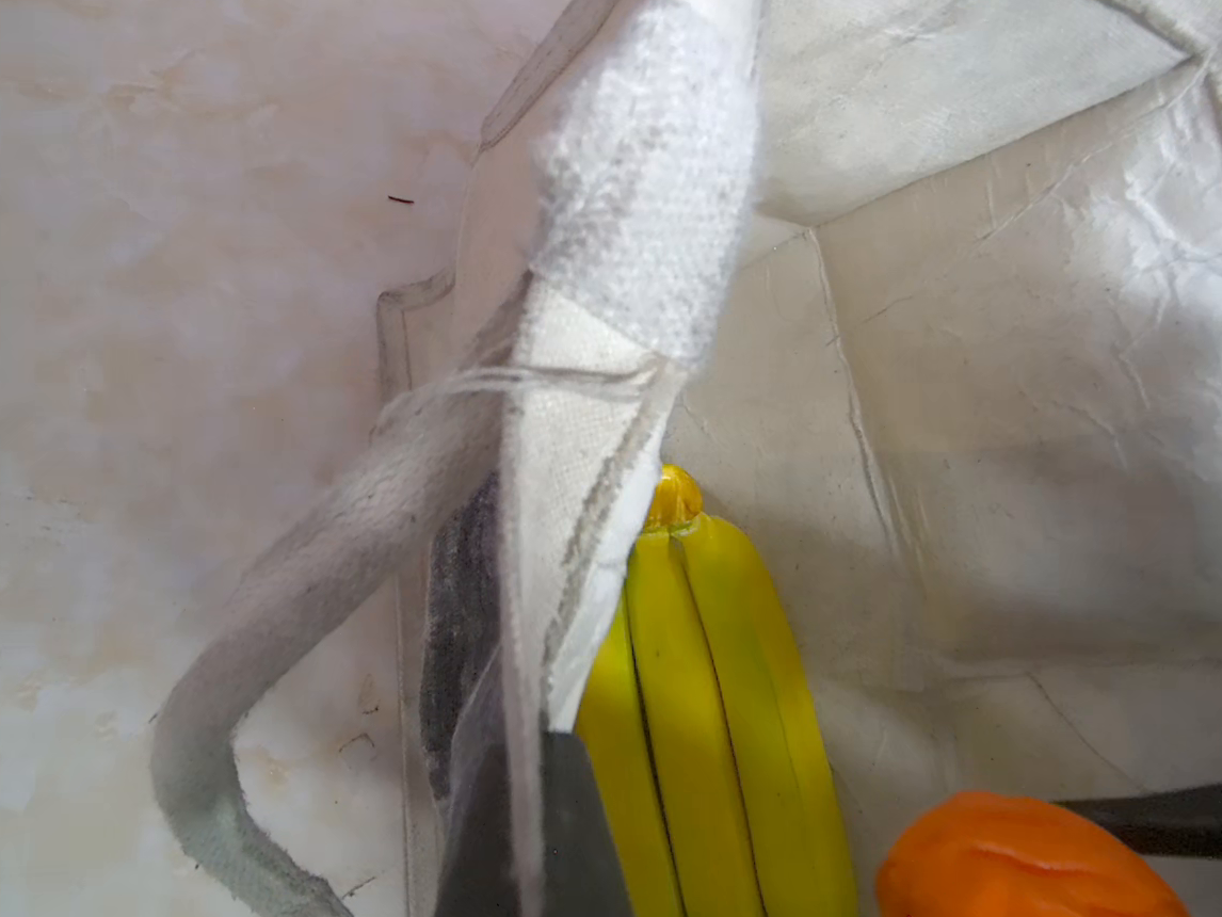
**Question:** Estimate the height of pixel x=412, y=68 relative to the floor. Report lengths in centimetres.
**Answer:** around 0.0 centimeters

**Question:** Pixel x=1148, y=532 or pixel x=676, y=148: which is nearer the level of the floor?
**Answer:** pixel x=1148, y=532

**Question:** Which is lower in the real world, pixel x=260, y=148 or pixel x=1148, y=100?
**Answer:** pixel x=260, y=148

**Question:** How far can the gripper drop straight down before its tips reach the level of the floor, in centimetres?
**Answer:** around 22.0 centimeters

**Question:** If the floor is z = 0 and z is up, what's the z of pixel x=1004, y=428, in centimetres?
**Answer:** around 16.3 centimeters

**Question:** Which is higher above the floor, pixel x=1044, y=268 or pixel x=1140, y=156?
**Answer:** pixel x=1140, y=156

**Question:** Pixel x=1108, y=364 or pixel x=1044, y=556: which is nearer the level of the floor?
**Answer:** pixel x=1044, y=556

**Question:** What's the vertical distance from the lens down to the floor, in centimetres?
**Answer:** around 32.1 centimeters

